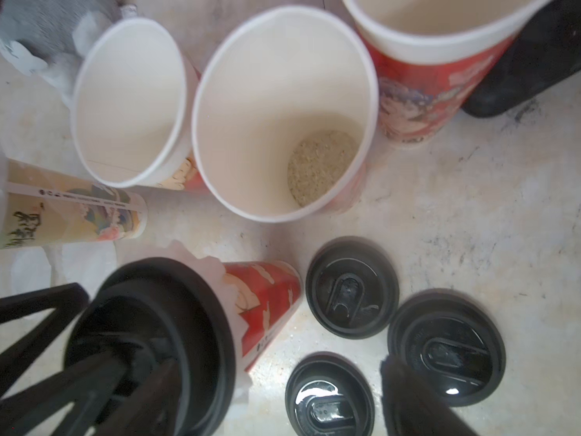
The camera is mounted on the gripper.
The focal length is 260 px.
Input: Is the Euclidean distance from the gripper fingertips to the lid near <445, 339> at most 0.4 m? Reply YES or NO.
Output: YES
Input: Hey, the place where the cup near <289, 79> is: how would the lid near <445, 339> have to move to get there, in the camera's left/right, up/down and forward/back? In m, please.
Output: Left: 0.134 m; up: 0.164 m; back: 0.071 m
